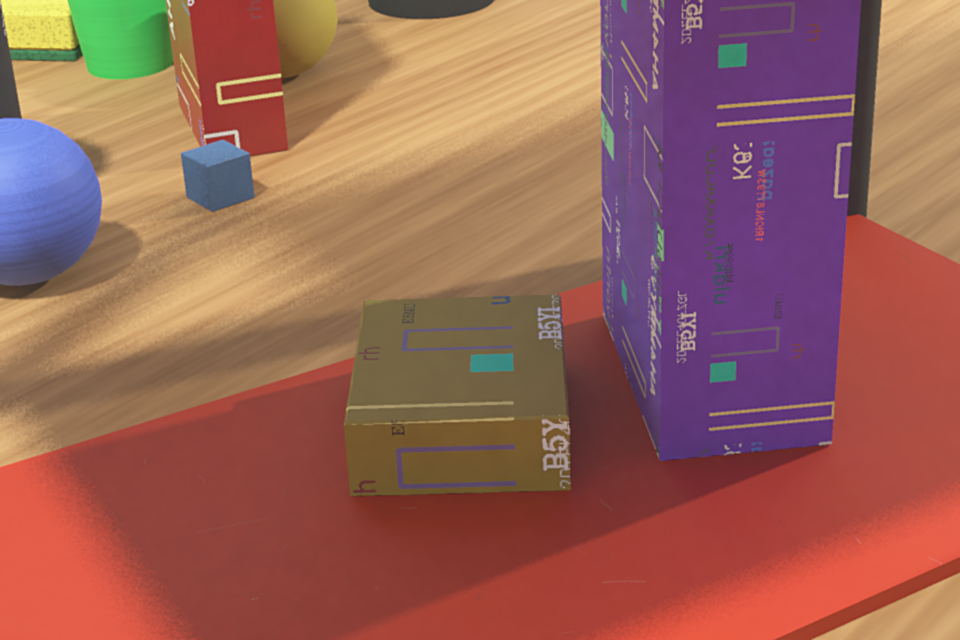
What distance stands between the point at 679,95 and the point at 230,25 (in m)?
0.340

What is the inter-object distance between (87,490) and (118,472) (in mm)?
13

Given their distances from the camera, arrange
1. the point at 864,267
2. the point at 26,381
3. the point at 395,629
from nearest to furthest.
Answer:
1. the point at 395,629
2. the point at 26,381
3. the point at 864,267

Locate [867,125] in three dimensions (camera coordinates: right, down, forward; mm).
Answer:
(156, -79, 681)

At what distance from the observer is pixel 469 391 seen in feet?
1.732

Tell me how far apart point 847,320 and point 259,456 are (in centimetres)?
22.1

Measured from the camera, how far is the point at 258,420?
571mm

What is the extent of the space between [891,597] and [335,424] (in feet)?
0.632

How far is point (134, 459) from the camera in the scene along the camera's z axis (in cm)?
55.2

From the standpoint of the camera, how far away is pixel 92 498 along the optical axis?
0.533m

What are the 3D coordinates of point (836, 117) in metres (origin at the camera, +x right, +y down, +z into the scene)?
(0.103, -0.059, 0.489)

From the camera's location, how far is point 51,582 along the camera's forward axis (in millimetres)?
494

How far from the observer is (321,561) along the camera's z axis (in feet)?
1.634

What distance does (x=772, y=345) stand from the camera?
0.522 m

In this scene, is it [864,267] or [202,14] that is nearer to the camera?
[864,267]

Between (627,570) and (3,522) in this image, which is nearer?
(627,570)

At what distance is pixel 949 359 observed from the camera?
58.8 centimetres

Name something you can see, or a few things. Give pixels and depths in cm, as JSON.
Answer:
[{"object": "box", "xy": [459, 397], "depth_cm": 52.5}]
